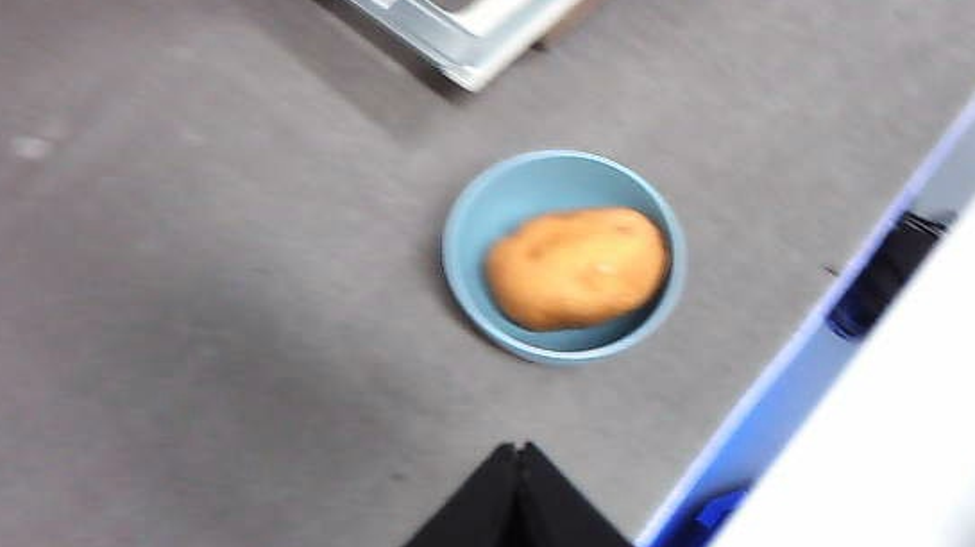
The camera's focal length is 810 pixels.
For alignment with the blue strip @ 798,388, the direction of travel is right.
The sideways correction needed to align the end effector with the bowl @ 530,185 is 0.7 cm right.
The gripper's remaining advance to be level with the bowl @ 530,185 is 33.7 cm.
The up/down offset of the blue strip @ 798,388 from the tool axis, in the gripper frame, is 12.5 cm down.
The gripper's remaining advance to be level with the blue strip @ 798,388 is 29.2 cm.
